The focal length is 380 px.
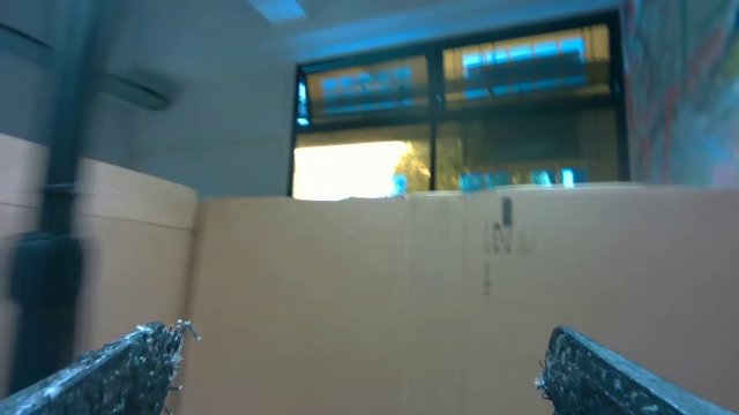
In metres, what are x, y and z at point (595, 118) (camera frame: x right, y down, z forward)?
(1.521, -0.582, 2.471)

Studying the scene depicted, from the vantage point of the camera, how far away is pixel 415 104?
3011 mm

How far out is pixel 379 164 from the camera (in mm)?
3068

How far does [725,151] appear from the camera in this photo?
112.7cm

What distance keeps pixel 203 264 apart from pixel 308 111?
2438 mm

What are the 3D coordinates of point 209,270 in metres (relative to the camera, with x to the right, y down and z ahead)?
(-0.487, 0.201, 1.161)

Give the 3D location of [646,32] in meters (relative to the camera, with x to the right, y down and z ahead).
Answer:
(1.463, -0.905, 1.940)

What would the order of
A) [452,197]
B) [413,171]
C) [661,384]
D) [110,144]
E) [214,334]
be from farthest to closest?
[110,144] > [413,171] > [214,334] > [452,197] > [661,384]

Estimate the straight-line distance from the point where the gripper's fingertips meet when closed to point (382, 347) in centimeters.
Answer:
87.5

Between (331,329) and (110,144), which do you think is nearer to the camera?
(331,329)

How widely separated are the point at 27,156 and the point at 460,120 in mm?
2557

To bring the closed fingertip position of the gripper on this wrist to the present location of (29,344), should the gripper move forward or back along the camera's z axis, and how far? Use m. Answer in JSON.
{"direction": "forward", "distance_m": 0.058}

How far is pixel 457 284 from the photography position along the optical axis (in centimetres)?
86.9

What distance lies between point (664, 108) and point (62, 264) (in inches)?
85.03

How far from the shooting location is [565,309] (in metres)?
0.78

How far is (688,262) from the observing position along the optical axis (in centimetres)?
70.7

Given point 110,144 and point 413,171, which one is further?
point 110,144

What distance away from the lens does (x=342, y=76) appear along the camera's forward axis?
3288 mm

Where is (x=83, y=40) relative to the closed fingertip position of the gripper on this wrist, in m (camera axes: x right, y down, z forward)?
(-0.133, -0.113, 0.080)

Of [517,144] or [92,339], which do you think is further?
[517,144]

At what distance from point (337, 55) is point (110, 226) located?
2.70 m

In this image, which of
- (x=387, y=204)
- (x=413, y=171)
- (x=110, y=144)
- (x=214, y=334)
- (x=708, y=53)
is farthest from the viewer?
(x=110, y=144)

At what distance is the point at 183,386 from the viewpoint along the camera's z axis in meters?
1.12

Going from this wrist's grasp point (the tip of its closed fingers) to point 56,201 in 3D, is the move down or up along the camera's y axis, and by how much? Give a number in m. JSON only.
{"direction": "up", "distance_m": 0.037}

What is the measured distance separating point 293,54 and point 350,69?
20.76 inches

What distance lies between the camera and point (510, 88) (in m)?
2.71

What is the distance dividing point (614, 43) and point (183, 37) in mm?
3734
